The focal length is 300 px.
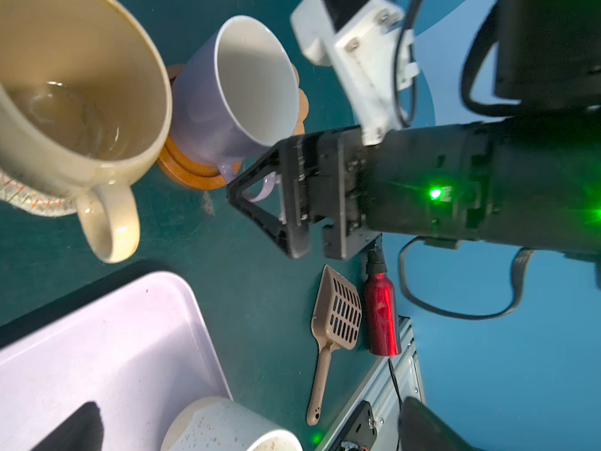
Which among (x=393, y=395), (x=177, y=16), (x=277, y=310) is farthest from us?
(x=393, y=395)

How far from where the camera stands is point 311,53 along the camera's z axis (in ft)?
0.614

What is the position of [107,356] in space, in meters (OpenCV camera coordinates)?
(-0.147, 0.094, 0.201)

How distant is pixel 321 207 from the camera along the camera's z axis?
17.2cm

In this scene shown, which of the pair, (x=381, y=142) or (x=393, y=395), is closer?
(x=381, y=142)

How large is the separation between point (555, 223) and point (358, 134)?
0.090 metres

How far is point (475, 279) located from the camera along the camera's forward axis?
55.1cm

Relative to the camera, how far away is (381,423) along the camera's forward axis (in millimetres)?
526

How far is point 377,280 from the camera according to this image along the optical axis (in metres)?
0.492

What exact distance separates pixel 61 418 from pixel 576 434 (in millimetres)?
738

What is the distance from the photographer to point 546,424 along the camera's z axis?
567mm

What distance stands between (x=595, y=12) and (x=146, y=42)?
0.614 feet

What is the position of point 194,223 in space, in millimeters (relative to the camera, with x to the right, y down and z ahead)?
(-103, -1, 272)

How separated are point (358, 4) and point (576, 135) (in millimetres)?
110

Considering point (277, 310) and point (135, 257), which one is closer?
point (135, 257)

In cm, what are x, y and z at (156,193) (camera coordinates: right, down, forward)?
(-12.7, -2.6, 24.4)

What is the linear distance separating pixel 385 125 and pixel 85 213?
18.4 centimetres

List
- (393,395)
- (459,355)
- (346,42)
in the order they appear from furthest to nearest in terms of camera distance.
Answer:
1. (459,355)
2. (393,395)
3. (346,42)

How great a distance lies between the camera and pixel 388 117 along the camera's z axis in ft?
0.595

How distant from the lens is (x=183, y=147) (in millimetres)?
252

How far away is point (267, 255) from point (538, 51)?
266 millimetres

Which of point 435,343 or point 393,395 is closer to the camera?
point 393,395

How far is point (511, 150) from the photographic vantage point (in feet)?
0.477
